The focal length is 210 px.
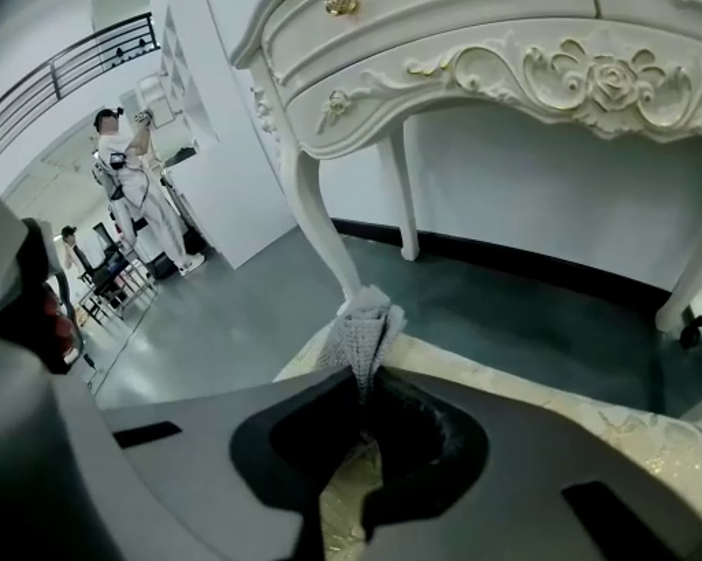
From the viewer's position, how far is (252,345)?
837 mm

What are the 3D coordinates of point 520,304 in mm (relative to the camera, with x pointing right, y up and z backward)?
(522, -83, -520)

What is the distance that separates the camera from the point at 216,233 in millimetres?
1185

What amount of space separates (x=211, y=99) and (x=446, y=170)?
4.604ft

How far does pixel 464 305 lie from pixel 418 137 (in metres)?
0.56

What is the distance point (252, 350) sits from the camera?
819 millimetres

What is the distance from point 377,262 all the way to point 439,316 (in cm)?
39.1

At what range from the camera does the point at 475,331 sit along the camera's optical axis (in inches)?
21.20

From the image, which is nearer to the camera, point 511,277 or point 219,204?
point 511,277

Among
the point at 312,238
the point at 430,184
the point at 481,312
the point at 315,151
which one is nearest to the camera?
the point at 315,151

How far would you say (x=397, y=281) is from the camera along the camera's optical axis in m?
0.79

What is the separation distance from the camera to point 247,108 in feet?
3.29

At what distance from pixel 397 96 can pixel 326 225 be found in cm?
32.2

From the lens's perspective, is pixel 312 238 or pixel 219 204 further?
pixel 219 204

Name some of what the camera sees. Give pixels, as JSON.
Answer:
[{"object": "cloth", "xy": [357, 329]}, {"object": "seat", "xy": [620, 438]}, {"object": "white carved dressing table", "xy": [511, 36]}]

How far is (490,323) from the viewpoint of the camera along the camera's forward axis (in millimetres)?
532

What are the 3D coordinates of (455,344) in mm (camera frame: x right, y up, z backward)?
(296, -189, -543)

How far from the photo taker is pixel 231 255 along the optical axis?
1287 mm
